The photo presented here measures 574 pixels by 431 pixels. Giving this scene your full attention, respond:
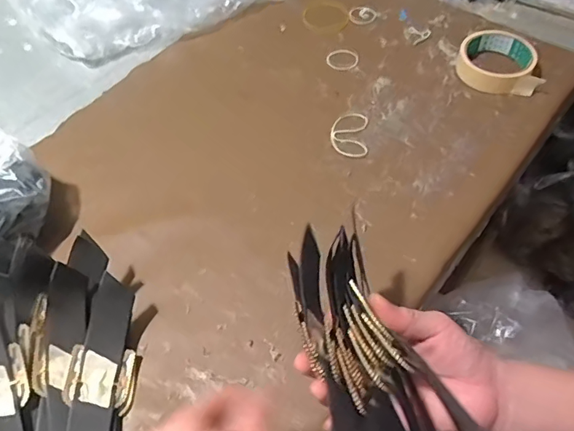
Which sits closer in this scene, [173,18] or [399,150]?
[399,150]

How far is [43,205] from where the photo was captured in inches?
18.53

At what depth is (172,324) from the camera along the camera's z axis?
428 mm

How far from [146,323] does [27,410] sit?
10.8 cm

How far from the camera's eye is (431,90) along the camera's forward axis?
0.598 metres

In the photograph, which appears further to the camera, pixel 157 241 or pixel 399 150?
pixel 399 150

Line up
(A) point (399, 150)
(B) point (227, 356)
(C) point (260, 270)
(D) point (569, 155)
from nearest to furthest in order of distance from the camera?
1. (B) point (227, 356)
2. (C) point (260, 270)
3. (A) point (399, 150)
4. (D) point (569, 155)

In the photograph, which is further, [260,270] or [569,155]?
[569,155]

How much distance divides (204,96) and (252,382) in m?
0.358

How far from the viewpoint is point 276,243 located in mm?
476

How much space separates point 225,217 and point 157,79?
0.833 feet

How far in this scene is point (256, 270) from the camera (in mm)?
456

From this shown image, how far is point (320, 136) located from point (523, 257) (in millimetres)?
898

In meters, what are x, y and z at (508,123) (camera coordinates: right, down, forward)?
(0.257, -0.106, 0.551)

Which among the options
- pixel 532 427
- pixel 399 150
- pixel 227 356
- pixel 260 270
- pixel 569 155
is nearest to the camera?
pixel 532 427

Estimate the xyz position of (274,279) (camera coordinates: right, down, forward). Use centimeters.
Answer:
(-1.2, 6.1, 45.2)

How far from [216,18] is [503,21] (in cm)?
40.7

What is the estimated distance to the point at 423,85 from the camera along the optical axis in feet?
1.970

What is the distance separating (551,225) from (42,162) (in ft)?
3.670

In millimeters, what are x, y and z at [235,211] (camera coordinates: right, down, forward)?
(-53, -4, 495)

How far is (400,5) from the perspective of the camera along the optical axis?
720 millimetres

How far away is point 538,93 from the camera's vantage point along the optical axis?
0.569 m

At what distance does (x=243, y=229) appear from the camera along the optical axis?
1.583 feet
